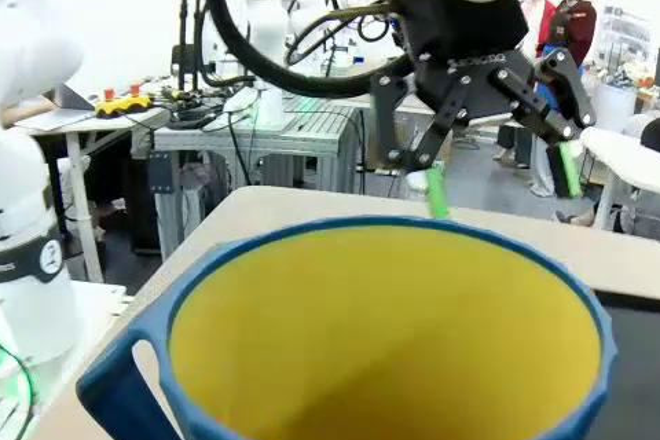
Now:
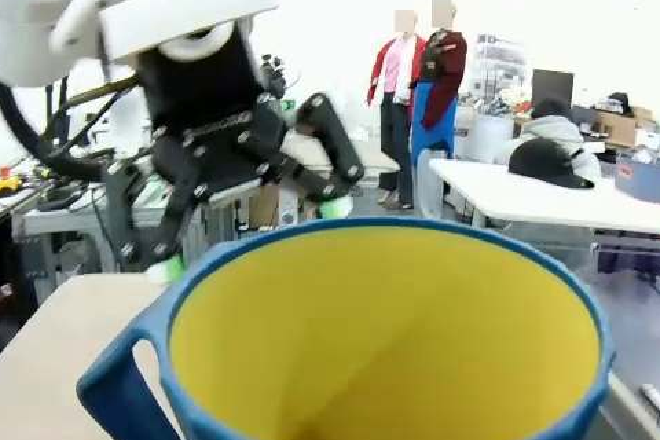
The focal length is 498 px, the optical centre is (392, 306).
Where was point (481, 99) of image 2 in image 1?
[605, 69]
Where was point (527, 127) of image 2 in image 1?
[656, 104]
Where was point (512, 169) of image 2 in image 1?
[643, 143]
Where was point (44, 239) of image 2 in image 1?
[173, 156]
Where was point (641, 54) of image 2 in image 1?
out of view
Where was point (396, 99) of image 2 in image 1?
hidden
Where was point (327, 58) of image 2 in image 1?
hidden
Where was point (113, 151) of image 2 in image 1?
[252, 79]
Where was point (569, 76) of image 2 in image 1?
out of view
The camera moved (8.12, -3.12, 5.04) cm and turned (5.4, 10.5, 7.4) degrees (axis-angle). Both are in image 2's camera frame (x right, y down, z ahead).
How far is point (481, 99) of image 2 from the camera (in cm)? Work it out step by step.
Same point in image 1: (605, 69)
Lens distortion: too large to triangulate
Estimated depth ≈ 422.6 cm
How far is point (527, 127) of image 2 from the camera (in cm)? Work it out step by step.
Same point in image 1: (656, 104)
Lens distortion: too large to triangulate
Estimated depth ≈ 174.1 cm
